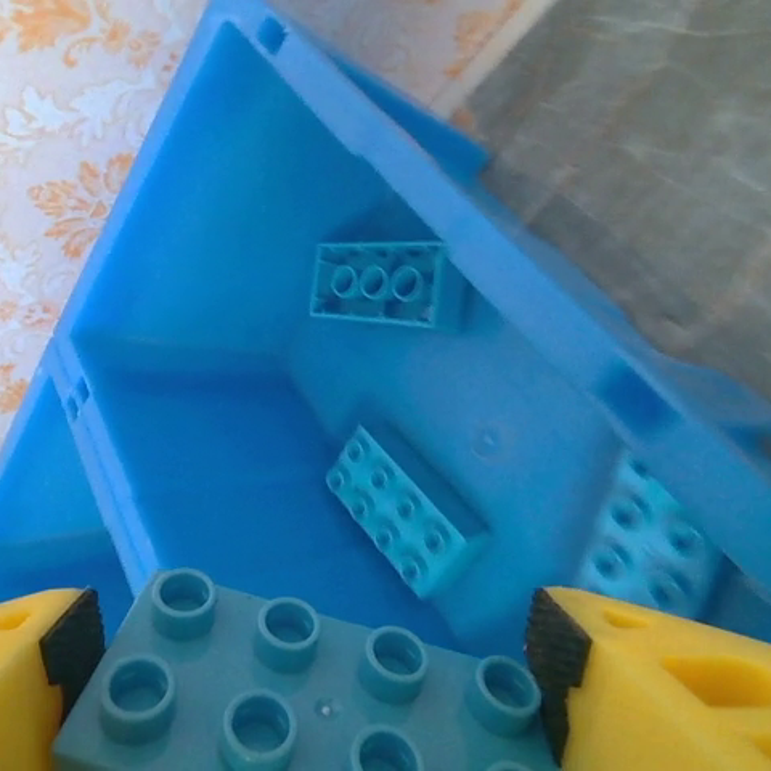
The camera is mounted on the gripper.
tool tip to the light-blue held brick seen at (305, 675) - 0.4 in
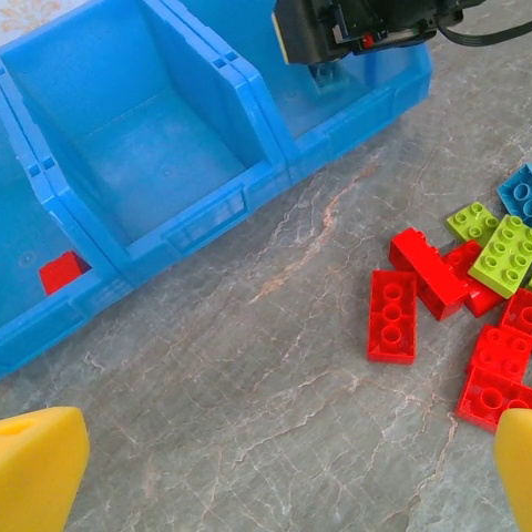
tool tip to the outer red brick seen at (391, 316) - 9.0 in
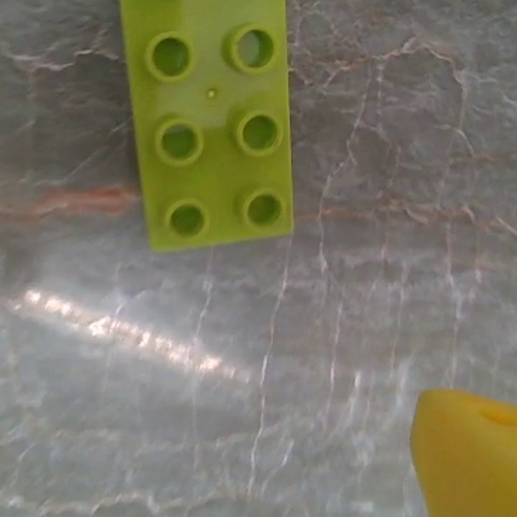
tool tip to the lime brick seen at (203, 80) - 2.4 in
